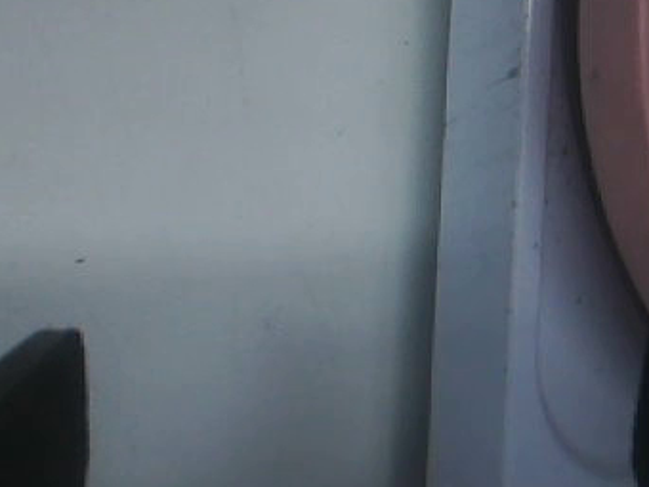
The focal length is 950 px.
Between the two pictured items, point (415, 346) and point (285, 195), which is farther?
point (415, 346)

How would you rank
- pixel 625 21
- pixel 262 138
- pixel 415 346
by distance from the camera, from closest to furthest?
pixel 625 21 → pixel 262 138 → pixel 415 346

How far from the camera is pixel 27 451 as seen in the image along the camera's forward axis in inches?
4.04

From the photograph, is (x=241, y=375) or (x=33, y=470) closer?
(x=33, y=470)

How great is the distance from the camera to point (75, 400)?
0.118 meters

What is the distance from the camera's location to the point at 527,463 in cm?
21.5

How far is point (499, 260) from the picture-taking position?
20.9cm

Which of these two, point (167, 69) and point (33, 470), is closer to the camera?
point (33, 470)

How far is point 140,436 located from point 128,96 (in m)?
0.077

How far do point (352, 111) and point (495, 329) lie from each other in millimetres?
66

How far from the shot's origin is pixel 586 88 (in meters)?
0.186

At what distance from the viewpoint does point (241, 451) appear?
0.236m

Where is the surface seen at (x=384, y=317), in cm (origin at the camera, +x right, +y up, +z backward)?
(1.6, -1.9, -25.0)

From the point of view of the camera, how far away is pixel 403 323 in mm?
253

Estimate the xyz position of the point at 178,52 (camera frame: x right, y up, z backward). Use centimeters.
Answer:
(-3.3, 4.4, -21.6)

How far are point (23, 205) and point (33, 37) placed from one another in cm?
3.6

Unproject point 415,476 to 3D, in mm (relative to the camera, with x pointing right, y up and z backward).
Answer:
(24, -61, -259)

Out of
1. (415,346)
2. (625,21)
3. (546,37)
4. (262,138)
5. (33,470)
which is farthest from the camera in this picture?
(415,346)

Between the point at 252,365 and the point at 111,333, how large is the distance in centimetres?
3.6

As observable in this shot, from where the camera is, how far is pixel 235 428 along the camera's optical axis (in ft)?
0.769

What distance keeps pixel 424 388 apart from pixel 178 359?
7.0 cm

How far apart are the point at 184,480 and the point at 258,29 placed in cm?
10.7

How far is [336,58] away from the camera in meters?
0.235
